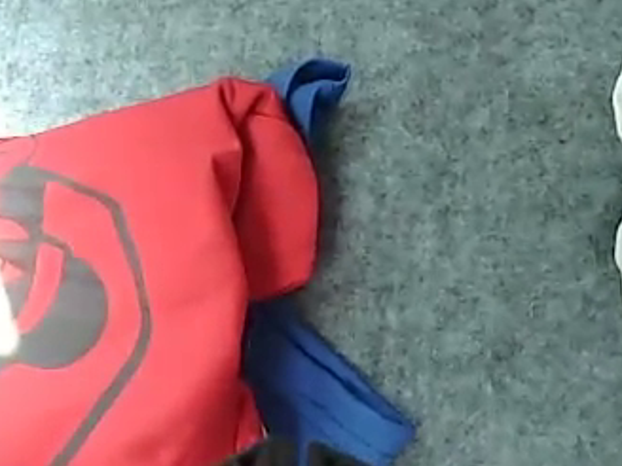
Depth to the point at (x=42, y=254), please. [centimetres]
27.7
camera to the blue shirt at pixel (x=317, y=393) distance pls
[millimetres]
286
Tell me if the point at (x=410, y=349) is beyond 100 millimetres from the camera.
yes
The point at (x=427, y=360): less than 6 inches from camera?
no
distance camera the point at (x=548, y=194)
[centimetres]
28.7
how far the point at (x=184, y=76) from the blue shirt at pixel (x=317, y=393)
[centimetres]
12.8
